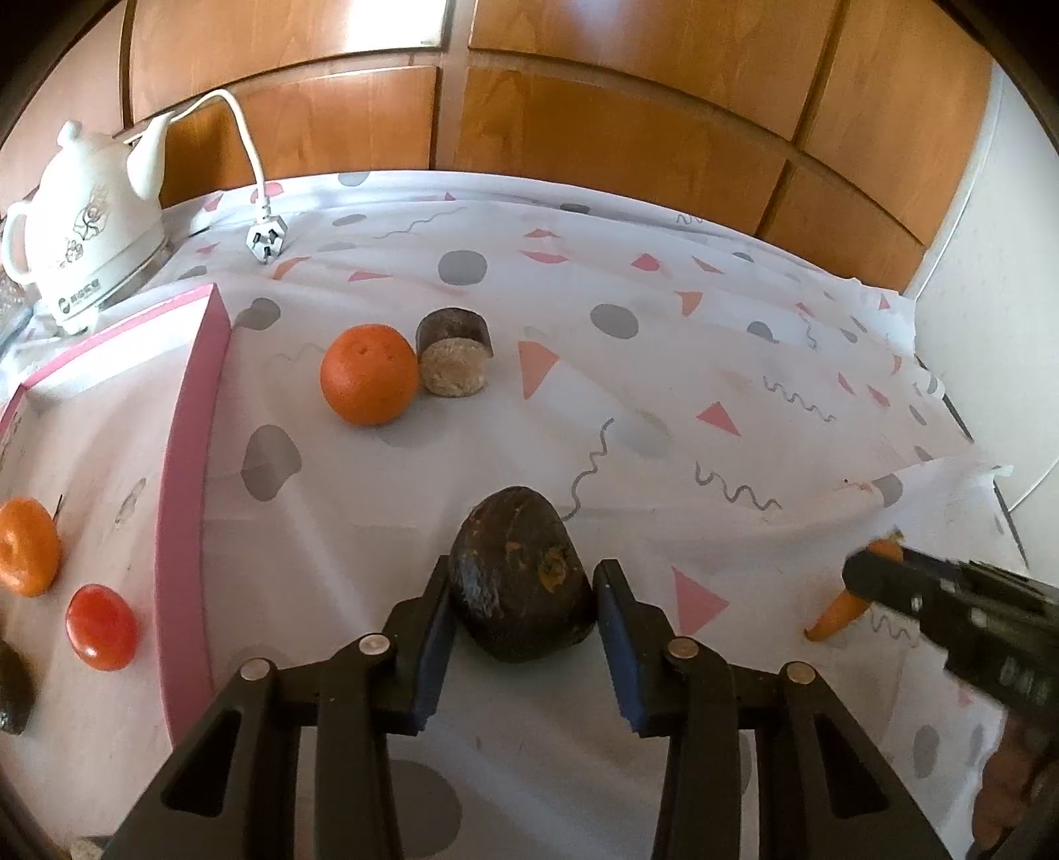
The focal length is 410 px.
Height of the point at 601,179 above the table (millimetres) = 46
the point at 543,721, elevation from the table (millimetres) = 0
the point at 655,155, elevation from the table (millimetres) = 91
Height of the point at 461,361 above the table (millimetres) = 16
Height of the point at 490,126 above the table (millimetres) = 83
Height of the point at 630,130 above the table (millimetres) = 110
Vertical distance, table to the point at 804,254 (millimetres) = 49
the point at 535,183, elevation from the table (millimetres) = 31
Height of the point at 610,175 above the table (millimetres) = 53
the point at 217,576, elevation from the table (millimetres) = 0
